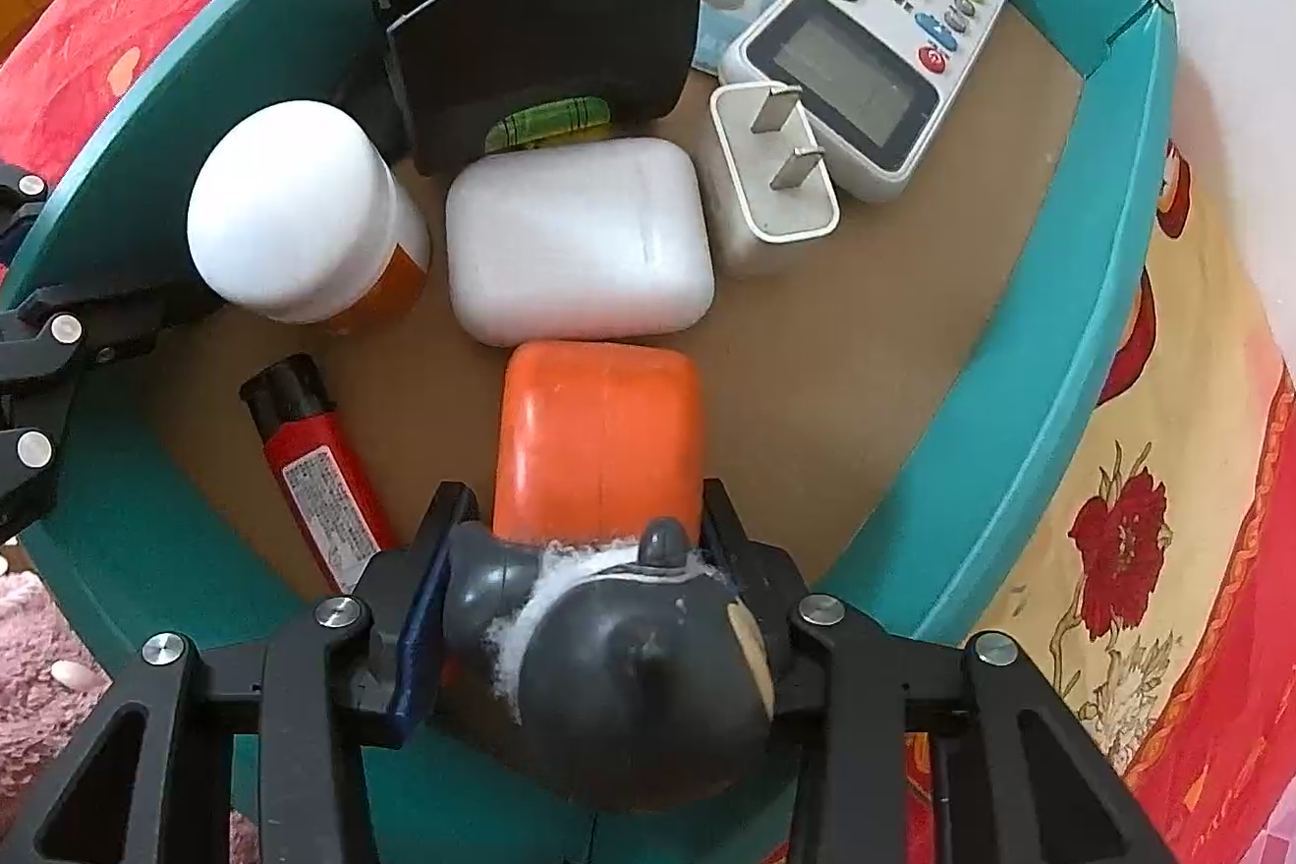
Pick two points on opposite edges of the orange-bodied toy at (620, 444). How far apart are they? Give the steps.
Real size ≈ 3.2 cm
Endpoints: (499, 440), (704, 448)
Apparent size = √((704 − 499)² + (448 − 440)²) = 205 px
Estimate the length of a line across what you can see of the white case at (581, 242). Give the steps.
Real size ≈ 5.3 cm
Endpoints: (447, 256), (705, 230)
Apparent size = √((705 − 447)² + (256 − 230)²) = 259 px
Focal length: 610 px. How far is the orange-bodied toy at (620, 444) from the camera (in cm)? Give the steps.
Depth = focal length × real size ÷ apparent size = 610 × 3.2 ÷ 205 = 9.5 cm
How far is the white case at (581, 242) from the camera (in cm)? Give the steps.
Depth = focal length × real size ÷ apparent size = 610 × 5.3 ÷ 259 = 12.5 cm
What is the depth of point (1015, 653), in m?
0.059
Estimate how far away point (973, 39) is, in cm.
13.3
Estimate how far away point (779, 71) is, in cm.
12.7
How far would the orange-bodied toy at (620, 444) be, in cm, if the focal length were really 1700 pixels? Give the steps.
Depth = focal length × real size ÷ apparent size = 1700 × 3.2 ÷ 205 = 26.5 cm
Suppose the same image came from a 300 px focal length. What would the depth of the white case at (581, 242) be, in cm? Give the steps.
Depth = focal length × real size ÷ apparent size = 300 × 5.3 ÷ 259 = 6.1 cm
